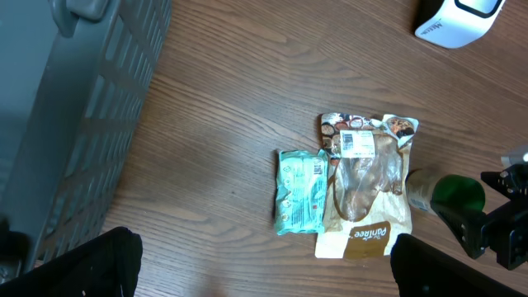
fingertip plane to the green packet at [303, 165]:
26.2 centimetres
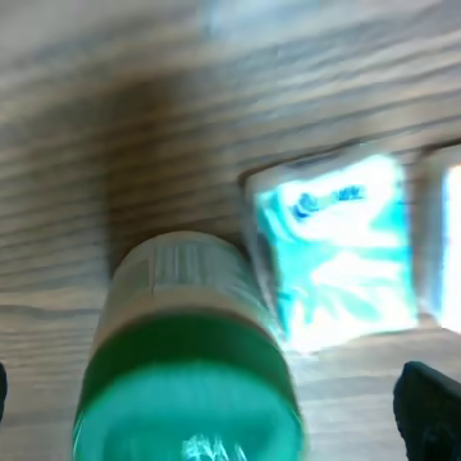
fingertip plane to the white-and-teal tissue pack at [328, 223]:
6.6 centimetres
